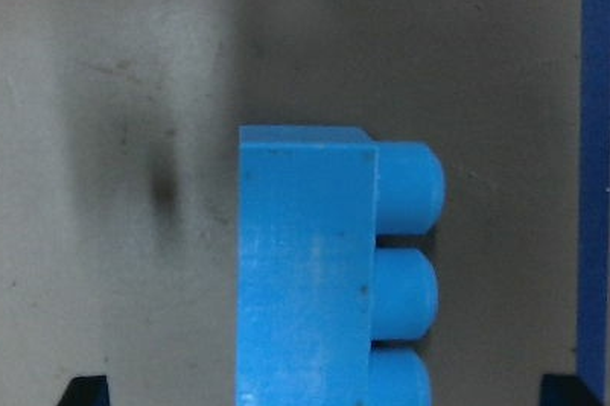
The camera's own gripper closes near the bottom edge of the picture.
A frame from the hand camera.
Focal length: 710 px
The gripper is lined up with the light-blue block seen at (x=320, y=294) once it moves 0.000m left and 0.010m up.
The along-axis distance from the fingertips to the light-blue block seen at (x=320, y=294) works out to 0.033m.
